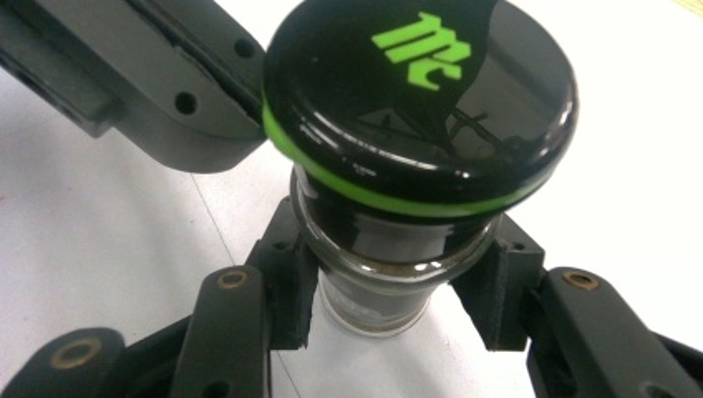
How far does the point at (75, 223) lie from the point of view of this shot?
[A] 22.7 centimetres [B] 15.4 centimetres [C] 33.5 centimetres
[B] 15.4 centimetres
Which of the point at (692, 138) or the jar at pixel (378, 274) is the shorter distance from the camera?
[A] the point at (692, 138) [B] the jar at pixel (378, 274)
[B] the jar at pixel (378, 274)
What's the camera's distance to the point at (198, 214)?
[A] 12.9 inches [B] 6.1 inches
[B] 6.1 inches
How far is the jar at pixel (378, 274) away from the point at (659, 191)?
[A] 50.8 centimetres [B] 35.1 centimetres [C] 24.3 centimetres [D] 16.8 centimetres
[D] 16.8 centimetres
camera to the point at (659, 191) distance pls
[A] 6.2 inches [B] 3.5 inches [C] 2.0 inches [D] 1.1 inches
[A] 6.2 inches
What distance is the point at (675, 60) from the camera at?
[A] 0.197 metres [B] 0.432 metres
[A] 0.197 metres
